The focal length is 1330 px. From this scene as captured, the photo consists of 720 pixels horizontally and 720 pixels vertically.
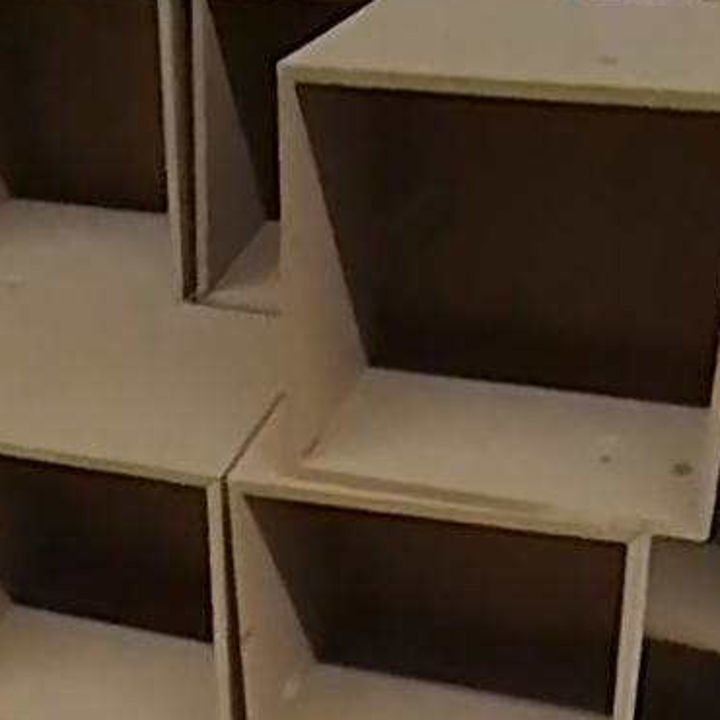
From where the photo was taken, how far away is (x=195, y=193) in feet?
1.526

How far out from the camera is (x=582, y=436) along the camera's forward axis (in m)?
0.372

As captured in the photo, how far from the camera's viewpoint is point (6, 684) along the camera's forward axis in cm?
44.7

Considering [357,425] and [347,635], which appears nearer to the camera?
[357,425]

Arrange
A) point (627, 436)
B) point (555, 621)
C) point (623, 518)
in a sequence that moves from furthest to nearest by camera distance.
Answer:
1. point (555, 621)
2. point (627, 436)
3. point (623, 518)

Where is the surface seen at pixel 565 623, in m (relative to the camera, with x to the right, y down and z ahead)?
(0.070, 0.090, 0.450)

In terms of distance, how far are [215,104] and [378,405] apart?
130 millimetres

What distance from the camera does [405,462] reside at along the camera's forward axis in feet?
1.192

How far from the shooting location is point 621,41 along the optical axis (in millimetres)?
375

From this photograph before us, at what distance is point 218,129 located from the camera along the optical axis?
0.460 m

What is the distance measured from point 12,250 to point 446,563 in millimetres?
206

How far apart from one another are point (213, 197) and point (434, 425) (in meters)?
0.137

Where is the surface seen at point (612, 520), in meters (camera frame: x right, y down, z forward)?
(0.063, 0.041, 0.335)

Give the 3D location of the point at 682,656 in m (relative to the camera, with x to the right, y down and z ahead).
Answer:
(0.140, 0.129, 0.576)

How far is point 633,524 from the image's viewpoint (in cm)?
33.4

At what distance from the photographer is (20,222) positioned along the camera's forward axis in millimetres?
526

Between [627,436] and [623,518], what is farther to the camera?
[627,436]

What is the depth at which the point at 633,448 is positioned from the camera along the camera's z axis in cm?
36.5

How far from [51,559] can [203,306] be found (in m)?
0.112

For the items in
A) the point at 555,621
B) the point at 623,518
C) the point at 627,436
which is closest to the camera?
the point at 623,518

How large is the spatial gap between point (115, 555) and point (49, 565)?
27 mm

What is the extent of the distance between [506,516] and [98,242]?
0.234 m
